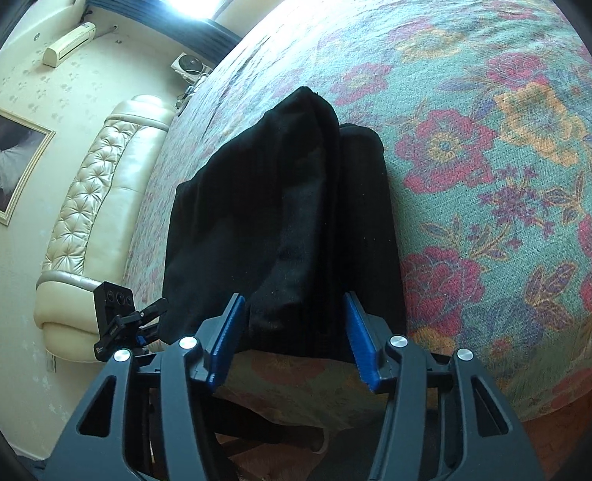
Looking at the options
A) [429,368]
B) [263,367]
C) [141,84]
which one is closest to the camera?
[429,368]

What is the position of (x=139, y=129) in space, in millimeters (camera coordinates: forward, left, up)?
(1280, 1139, 812)

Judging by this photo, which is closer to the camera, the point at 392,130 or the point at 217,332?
the point at 217,332

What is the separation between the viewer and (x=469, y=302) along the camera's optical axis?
0.310ft

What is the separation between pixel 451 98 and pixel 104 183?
1618 millimetres

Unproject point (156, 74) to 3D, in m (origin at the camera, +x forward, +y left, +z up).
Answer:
(1.744, 1.549, 1.841)

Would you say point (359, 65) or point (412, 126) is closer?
point (412, 126)

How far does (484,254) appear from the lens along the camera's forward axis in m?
0.094

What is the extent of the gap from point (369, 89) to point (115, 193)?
4.787ft

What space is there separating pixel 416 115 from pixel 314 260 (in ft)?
0.449

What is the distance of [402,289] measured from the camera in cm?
12.4

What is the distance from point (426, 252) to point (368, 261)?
37 mm

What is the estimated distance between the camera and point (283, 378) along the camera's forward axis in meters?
0.169

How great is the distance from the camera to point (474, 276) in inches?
3.77

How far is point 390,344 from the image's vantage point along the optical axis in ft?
0.240

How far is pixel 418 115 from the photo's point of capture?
0.465 ft

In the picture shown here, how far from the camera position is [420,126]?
0.456 feet

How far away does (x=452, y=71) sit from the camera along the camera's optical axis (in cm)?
12.2

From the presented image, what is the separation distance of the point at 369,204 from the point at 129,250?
4.285ft

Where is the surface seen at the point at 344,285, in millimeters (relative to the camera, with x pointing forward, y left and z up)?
(127, -27, -25)

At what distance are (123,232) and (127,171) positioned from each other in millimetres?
427

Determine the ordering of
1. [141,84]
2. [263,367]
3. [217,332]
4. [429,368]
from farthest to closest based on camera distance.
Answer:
[141,84] → [263,367] → [217,332] → [429,368]

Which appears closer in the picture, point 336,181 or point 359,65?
point 336,181
